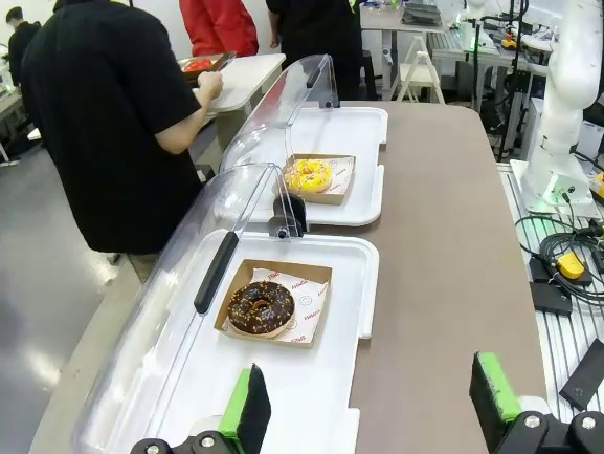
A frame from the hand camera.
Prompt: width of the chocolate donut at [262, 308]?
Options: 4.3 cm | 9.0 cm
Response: 9.0 cm

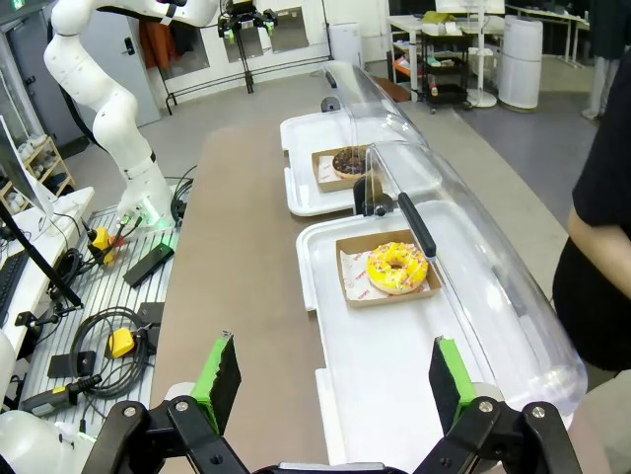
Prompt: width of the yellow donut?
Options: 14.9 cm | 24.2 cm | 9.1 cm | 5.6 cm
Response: 9.1 cm

